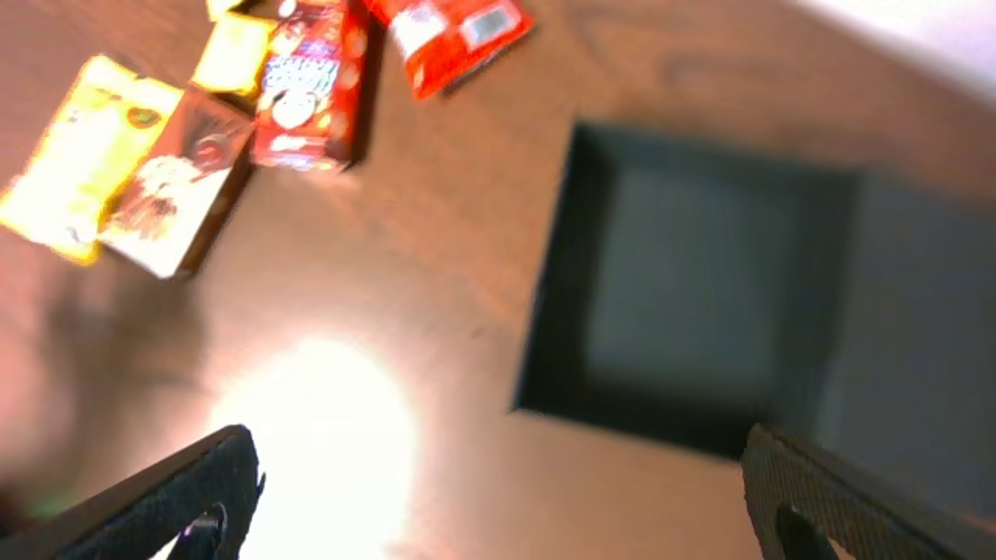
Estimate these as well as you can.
Q1. To head to the brown cardboard snack box seen at x=184, y=187, should the red foil packet seen at x=313, y=70 move down or up in the image?
A1. Down.

Q2. In the camera image, which side of the brown cardboard snack box seen at x=184, y=187 is the hand on: right or left?
A2. Right.

Q3. Does the red foil packet seen at x=313, y=70 have to shift right to be in line with the gripper, which stays put? Reply YES or NO.
A3. YES.

Q4. If the gripper were moved 27 centimetres forward, would its fingertips stop short of the red foil packet seen at x=313, y=70? Reply YES or NO.
A4. YES.

